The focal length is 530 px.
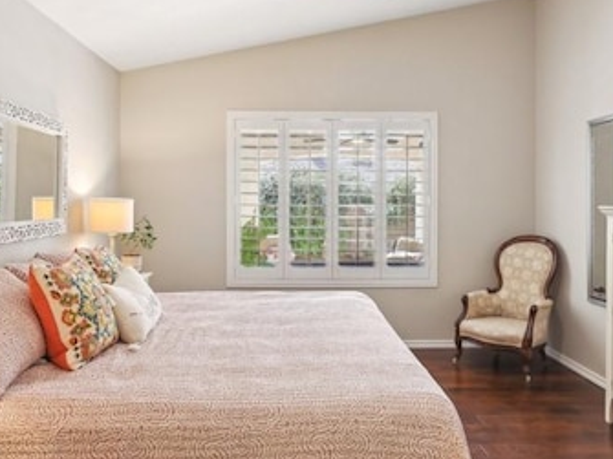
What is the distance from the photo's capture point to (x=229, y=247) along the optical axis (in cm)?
488

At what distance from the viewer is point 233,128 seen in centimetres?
483

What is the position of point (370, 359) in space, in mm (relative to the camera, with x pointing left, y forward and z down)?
(-256, 2156, 518)

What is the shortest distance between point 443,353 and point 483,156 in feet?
6.01

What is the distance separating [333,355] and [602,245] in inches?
112

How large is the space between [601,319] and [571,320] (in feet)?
1.37

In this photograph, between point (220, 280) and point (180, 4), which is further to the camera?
point (220, 280)

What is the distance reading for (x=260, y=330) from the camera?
107 inches

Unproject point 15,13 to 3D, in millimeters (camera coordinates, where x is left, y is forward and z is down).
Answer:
(1648, 2898, -1226)

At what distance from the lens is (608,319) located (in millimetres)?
3290

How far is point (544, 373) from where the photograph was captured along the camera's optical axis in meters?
4.26

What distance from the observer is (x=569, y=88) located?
14.3 feet

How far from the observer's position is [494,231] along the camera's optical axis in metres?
4.92

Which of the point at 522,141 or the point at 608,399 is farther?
the point at 522,141

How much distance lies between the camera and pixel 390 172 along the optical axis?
192 inches

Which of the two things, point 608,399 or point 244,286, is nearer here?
point 608,399

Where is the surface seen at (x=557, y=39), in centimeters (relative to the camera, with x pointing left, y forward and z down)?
(-215, 450, -164)

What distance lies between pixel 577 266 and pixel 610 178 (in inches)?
29.7

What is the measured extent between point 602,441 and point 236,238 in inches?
124

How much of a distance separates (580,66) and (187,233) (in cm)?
361

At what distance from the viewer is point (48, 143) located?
3.34m
